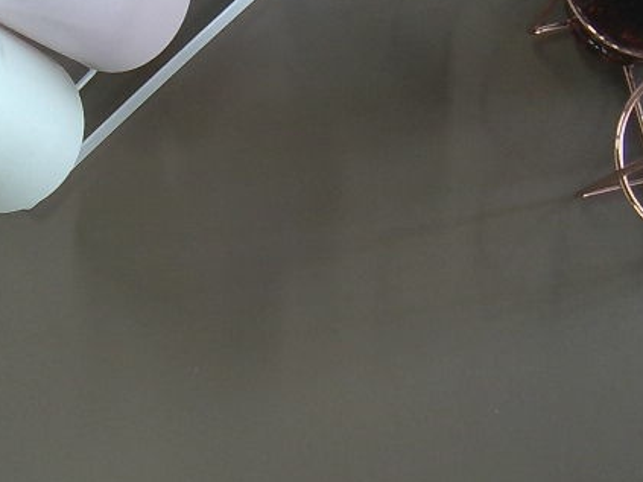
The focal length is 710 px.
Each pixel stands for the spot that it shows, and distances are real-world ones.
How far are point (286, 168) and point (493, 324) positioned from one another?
13.7cm

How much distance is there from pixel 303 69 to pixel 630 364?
0.230m

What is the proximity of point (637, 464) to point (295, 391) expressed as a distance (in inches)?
6.95

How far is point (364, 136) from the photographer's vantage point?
38.6cm

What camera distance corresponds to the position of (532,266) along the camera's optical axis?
38.0 cm

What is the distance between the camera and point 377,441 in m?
0.371

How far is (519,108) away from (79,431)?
0.957 feet

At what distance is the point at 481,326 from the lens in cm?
37.7

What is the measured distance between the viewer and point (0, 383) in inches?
14.65

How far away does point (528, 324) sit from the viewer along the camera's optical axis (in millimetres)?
377

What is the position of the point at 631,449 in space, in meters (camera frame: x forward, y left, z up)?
(0.371, -0.157, -0.106)

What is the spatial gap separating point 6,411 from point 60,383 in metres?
0.033

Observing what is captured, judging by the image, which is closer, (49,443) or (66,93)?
(66,93)

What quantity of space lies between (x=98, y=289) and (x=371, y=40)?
0.201m

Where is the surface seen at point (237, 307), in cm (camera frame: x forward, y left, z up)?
(37.7, 4.5, -3.6)

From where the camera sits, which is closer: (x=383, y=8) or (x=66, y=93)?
(x=66, y=93)

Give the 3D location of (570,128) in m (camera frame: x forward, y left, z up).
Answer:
(0.387, -0.130, 0.059)

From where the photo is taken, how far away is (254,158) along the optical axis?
15.15 inches

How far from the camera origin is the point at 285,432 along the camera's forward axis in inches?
14.61

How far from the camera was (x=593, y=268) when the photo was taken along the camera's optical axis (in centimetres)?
38.0

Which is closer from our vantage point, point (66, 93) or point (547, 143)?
point (66, 93)
